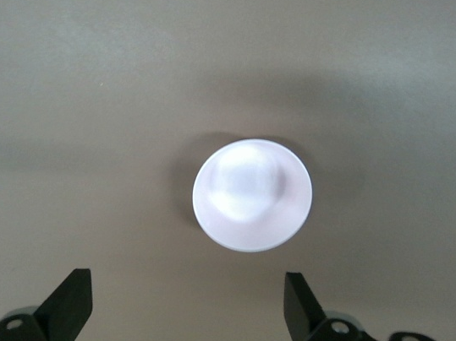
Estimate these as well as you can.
[request] How far must the arm move sideways so the gripper is aligned with the white bowl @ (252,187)? A rough figure will do.
[reply] 6 centimetres to the right, approximately.
[request] Ignoring left-right and up-down, how far ahead of the fingers along the tool axis is the white bowl? A rough figure will do.
[reply] That'd be 20 centimetres.
